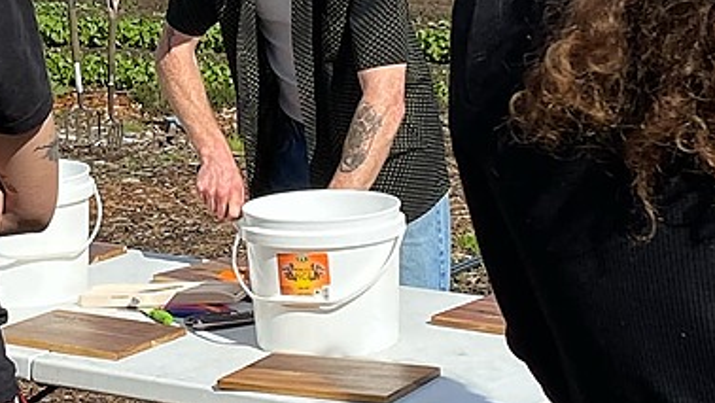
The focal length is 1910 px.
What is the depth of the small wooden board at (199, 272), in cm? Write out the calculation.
Opposite edges: (152, 276), (236, 276)
Actual size ≈ 19.6 cm
Apparent size = 236 - 152 = 84 px
Depth = focal length · actual size / apparent size = 1910 · 19.6 / 84 = 445.7 cm
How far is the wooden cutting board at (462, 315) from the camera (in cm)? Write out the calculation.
Opposite edges: (430, 318), (504, 326)
Actual size ≈ 15.1 cm
Apparent size = √((504 - 430)² + (326 - 318)²) = 74 px
Depth = focal length · actual size / apparent size = 1910 · 15.1 / 74 = 389.7 cm
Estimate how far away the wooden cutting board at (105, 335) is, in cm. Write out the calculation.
Opposite edges: (14, 323), (170, 342)
Actual size ≈ 31.9 cm
Apparent size = √((170 - 14)² + (342 - 323)²) = 157 px
Depth = focal length · actual size / apparent size = 1910 · 31.9 / 157 = 388.1 cm
